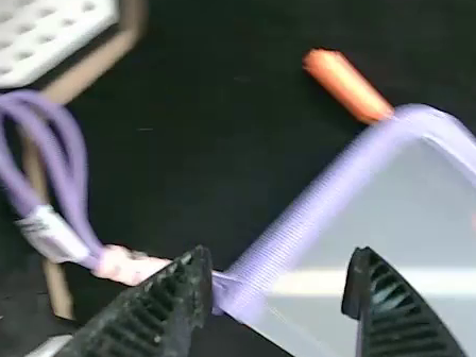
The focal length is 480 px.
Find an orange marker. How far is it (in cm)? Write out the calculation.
Location: (329, 67)
Edge pixels: (312, 50), (381, 119)
Apparent size = sqrt((381 - 312)^2 + (119 - 50)^2) = 98 px
Actual size ≈ 4.6 cm
Depth = focal length * actual size / apparent size = 480 * 4.6 / 98 = 22.5 cm
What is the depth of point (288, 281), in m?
0.243
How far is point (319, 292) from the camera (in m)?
0.246
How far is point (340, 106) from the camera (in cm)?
23.3
